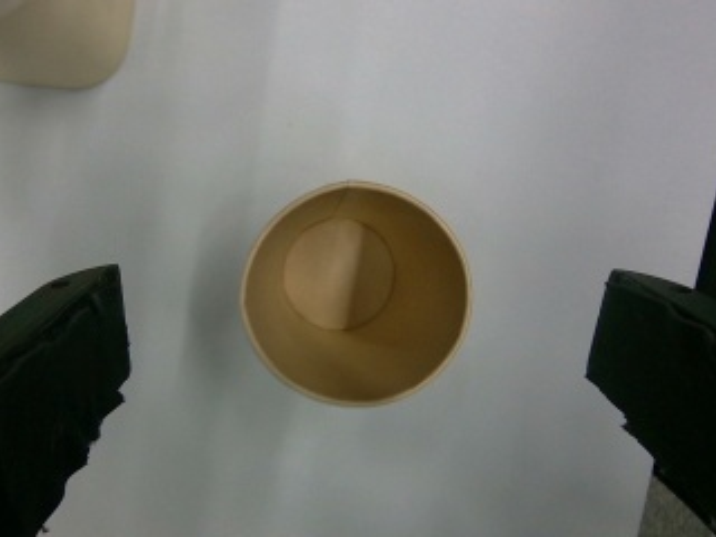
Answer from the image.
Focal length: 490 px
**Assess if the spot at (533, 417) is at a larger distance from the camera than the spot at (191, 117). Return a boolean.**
True

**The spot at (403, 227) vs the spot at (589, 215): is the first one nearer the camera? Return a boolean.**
True

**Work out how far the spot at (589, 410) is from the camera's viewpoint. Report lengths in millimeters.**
258

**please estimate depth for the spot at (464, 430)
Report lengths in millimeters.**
250

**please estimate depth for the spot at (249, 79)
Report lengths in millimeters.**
222

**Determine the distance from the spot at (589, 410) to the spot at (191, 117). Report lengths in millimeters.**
245

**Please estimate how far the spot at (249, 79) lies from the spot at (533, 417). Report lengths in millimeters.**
217

